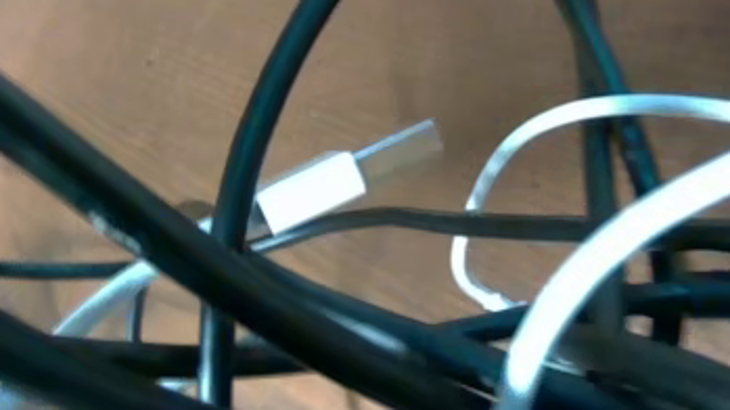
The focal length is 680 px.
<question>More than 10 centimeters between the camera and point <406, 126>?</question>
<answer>Yes</answer>
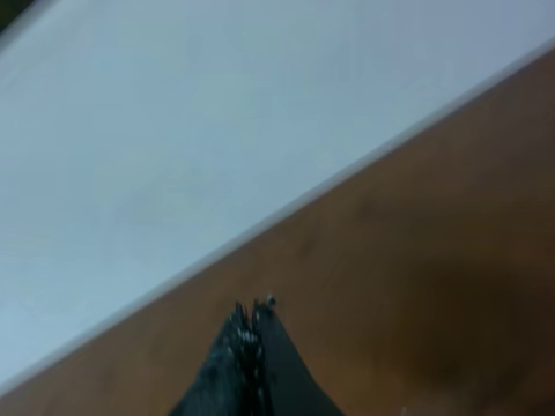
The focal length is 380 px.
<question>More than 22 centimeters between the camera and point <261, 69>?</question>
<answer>Yes</answer>
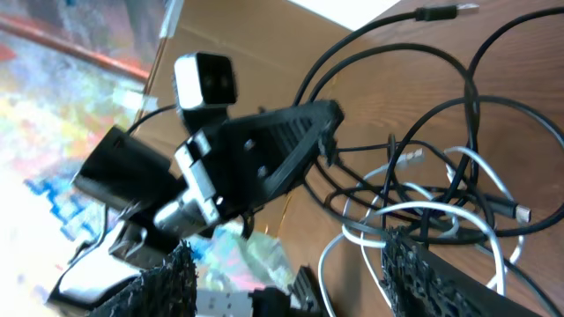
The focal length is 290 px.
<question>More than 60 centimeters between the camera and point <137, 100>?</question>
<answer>Yes</answer>
